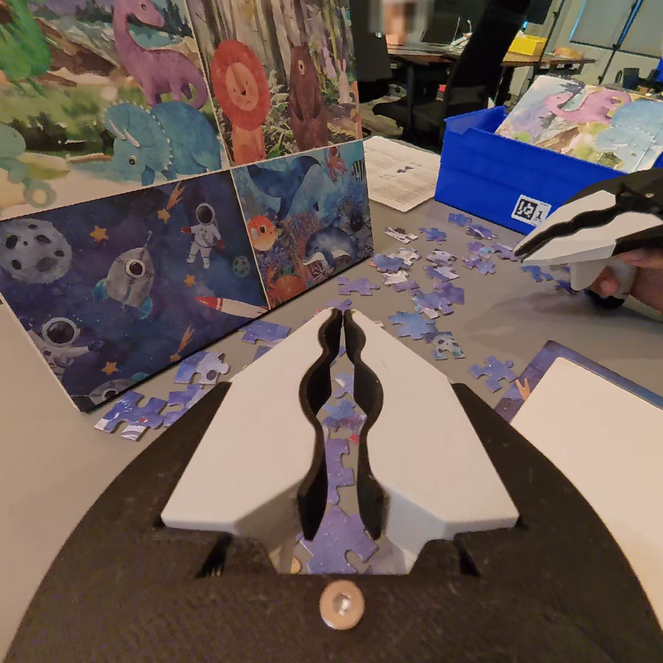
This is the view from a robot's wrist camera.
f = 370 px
<question>Need to know the nearer one: the surface at x=42, y=523 or the surface at x=196, y=628.</question>
<answer>surface at x=196, y=628</answer>
<question>From where the camera sits, does the surface at x=11, y=262 lie nearer than the surface at x=208, y=35? (Y/N)</question>
<answer>Y</answer>
<question>In three-dimensional space, how far apart are the surface at x=196, y=628 and the surface at x=42, y=523 in metres?</question>
<answer>0.193</answer>
